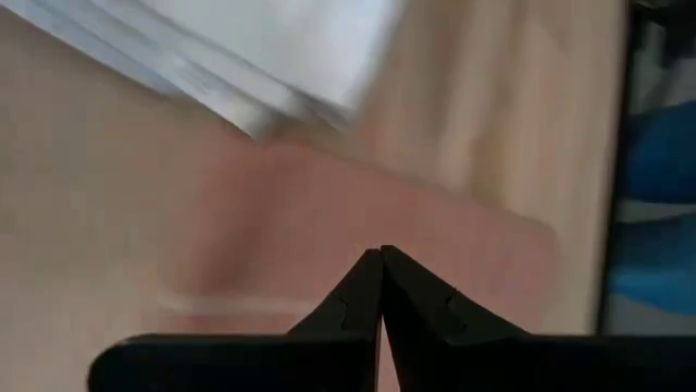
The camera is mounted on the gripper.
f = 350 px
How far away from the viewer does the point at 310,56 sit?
18.2 centimetres
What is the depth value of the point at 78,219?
14.8 centimetres
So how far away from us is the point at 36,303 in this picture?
14.4 centimetres
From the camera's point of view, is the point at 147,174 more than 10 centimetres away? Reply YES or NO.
YES
